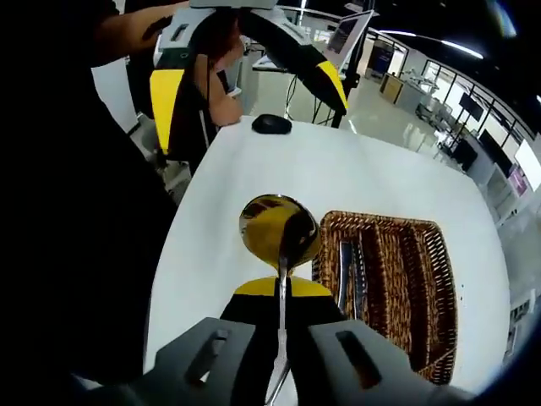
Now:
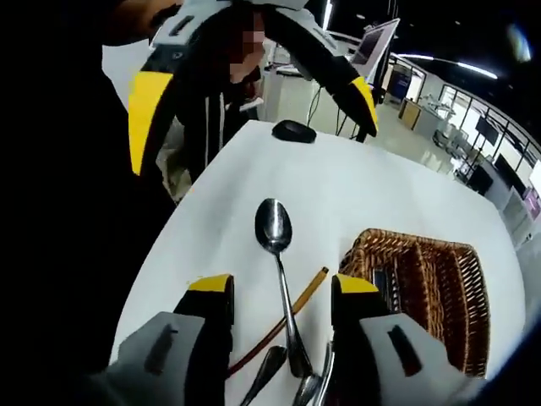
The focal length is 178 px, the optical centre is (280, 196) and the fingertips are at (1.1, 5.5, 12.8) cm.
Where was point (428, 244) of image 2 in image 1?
[387, 221]
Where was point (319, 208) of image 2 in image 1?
[294, 194]
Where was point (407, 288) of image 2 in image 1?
[369, 257]
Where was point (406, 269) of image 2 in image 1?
[369, 241]
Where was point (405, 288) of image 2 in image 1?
[368, 257]
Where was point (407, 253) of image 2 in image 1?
[368, 228]
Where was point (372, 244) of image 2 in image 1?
[337, 222]
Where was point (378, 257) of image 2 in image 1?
[344, 232]
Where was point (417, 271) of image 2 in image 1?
[375, 243]
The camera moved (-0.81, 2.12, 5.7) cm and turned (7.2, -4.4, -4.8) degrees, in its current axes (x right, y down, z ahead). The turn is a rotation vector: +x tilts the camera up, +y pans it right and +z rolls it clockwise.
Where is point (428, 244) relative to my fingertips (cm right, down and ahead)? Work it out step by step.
In image 1: (387, 221)
Lens distortion: too large to triangulate
Estimated depth ≈ 16.5 cm
Right of the camera ≈ 19.3 cm
Down from the camera ≈ 6.2 cm
Offset = (right, down, depth) - fingertips = (19.3, 6.2, 16.5) - (1.1, 5.5, 12.8) = (18.2, 0.7, 3.7) cm
Is that point where the fingertips would close? no
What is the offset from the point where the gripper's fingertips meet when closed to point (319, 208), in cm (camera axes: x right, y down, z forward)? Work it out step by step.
In image 1: (294, 194)
Lens distortion: small
With the camera's turn undone = (294, 194) rotated by (-7.2, 4.4, 4.8) degrees = (307, 218)
Parallax in x = 307 - 319 = -12 px
Pixels from centre = 307 - 280 = 27 px
Depth = (focal length × move right - pixels from centre × move ahead) / parallax = (178 × (-0.81) - 27 × 5.7) / (-12) = (-144.18 - 153.9) / (-12) = -298.08 / (-12) = 24.8 cm
Right of the camera = (x - centre x) × depth / focal length = (319 - 280) × 24.8 / 178 = 5.4 cm
Down from the camera = (y - centre y) × depth / focal length = (208 - 196) × 24.8 / 178 = 1.7 cm
Offset = (right, down, depth) - fingertips = (5.4, 1.7, 24.8) - (1.1, 5.5, 12.8) = (4.3, -3.8, 12.0) cm
Is that point where the fingertips would close? no
